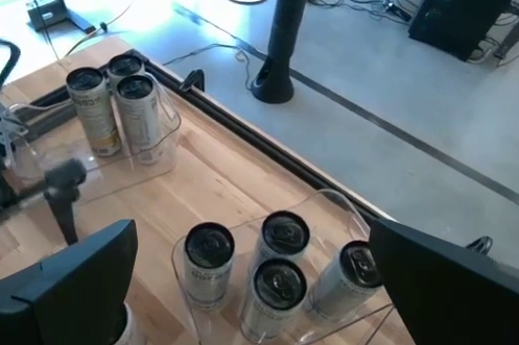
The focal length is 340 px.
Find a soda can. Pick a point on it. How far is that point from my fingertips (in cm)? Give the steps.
Where the fingertips would meet: at (258, 231), depth ≈ 10.9 cm
Soda can: at (209, 241), depth ≈ 36.3 cm
Forward = object depth - fingertip depth = 36.3 - 10.9 = 25.4 cm
Right of the fingertips ≈ -2.8 cm
Down from the fingertips ≈ 5.4 cm
Straight-line distance = sqrt(forward^2 + right^2 + down^2) = sqrt(25.4^2 + (-2.8)^2 + 5.4^2) = 26.1 cm
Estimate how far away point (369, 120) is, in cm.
196.0
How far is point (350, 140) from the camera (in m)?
1.858
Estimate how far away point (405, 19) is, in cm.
266.1
